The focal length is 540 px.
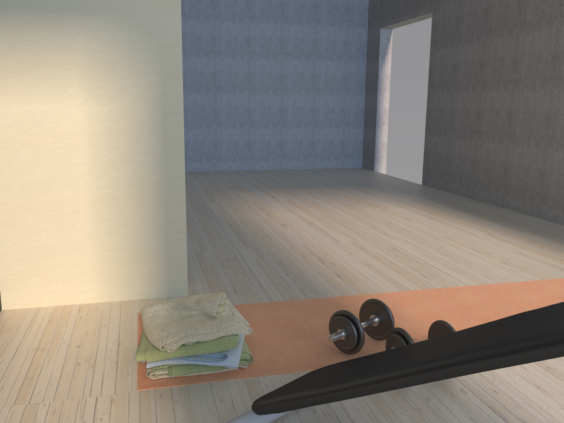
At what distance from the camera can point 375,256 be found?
11.6ft

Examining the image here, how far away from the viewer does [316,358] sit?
210cm

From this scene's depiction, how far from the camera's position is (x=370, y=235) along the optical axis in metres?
4.10

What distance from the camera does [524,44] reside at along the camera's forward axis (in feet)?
16.0

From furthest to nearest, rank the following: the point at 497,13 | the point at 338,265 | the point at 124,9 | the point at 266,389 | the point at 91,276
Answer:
1. the point at 497,13
2. the point at 338,265
3. the point at 91,276
4. the point at 124,9
5. the point at 266,389

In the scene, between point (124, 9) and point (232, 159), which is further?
point (232, 159)

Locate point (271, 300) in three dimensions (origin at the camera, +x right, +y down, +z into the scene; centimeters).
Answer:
(-6, 45, 272)

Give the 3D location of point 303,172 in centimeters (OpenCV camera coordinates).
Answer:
(31, -57, 788)

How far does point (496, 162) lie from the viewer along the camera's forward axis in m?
5.34

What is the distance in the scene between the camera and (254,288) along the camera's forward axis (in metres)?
2.89

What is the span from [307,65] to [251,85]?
898 millimetres

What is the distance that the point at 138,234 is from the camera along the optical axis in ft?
8.66

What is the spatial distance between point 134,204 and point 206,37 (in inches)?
218

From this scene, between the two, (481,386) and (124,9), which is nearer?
(481,386)

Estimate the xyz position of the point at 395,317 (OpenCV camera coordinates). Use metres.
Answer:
(0.53, 0.49, 2.51)

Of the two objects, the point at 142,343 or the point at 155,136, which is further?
the point at 155,136

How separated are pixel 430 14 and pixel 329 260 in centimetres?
439

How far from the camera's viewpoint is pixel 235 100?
784 centimetres

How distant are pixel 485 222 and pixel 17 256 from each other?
3634 mm

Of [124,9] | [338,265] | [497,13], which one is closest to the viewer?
[124,9]

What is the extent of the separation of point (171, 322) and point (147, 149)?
36.8 inches

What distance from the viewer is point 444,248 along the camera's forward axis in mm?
3740

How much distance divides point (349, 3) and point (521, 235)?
16.8 ft
